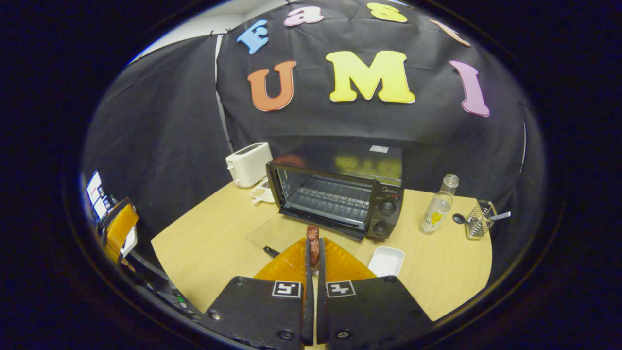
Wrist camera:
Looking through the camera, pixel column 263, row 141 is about 81.1 centimeters away.
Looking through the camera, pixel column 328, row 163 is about 37.6 centimeters away.
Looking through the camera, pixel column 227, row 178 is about 93.1 centimeters away.
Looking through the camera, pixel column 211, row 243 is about 38.6 centimeters away.
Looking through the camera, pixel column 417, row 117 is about 45.5 centimeters away.
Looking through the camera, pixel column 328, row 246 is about 12.3 centimeters away.
